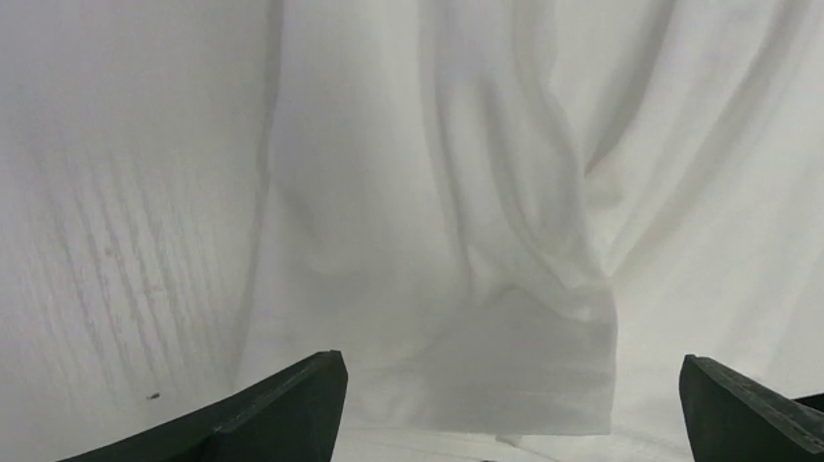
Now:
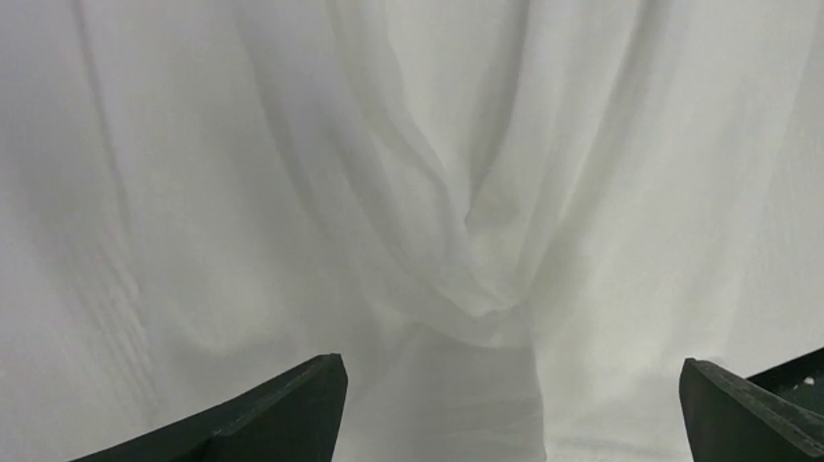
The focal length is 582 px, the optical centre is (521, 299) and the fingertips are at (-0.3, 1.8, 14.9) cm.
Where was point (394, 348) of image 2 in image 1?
[483, 305]
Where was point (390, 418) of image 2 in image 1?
[461, 371]
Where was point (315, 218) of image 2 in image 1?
[446, 165]
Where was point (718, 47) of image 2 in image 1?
[820, 91]
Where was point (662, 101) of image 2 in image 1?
[763, 128]
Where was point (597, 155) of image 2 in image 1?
[700, 163]
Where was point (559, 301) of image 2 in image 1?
[637, 292]
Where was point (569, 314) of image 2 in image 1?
[643, 306]
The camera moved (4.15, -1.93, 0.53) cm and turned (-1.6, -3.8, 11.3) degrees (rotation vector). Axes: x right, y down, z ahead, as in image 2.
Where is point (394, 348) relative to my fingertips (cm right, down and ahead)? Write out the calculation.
In image 1: (483, 305)
Lens distortion: small
Without the rotation = (483, 305) rotated by (1.6, 3.8, -11.3) degrees = (522, 292)
Parallax in x = 522 - 394 = 128 px
Pixels from centre = 522 - 521 = 1 px
Depth = (focal length * move right - pixels from centre * move ahead) / parallax = (582 * 4.15 - 1 * 0.53) / 128 = (2415.3 - 0.53) / 128 = 2414.77 / 128 = 18.9 cm
Right of the camera = (x - centre x) * depth / focal length = (394 - 521) * 18.9 / 582 = -4.1 cm
Down from the camera = (y - centre y) * depth / focal length = (348 - 299) * 18.9 / 582 = 1.6 cm
From the fingertips = (right, down, depth) - fingertips = (-4.1, 1.6, 18.9) - (-0.3, 1.8, 14.9) = (-3.8, -0.2, 4.0) cm
Would the fingertips close on that exact spot? no
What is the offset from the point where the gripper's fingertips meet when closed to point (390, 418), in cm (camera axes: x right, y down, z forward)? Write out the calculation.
In image 1: (461, 371)
Lens distortion: small
Without the rotation = (461, 371) rotated by (1.6, 3.8, -11.3) degrees = (513, 361)
Parallax in x = 513 - 390 = 123 px
Pixels from centre = 513 - 521 = -8 px
Depth = (focal length * move right - pixels from centre * move ahead) / parallax = (582 * 4.15 - (-8) * 0.53) / 123 = (2415.3 - (-4.24)) / 123 = 2419.54 / 123 = 19.7 cm
Right of the camera = (x - centre x) * depth / focal length = (390 - 521) * 19.7 / 582 = -4.4 cm
Down from the camera = (y - centre y) * depth / focal length = (418 - 299) * 19.7 / 582 = 4.0 cm
From the fingertips = (right, down, depth) - fingertips = (-4.4, 4.0, 19.7) - (-0.3, 1.8, 14.9) = (-4.1, 2.2, 4.8) cm
Would the fingertips close on that exact spot? no
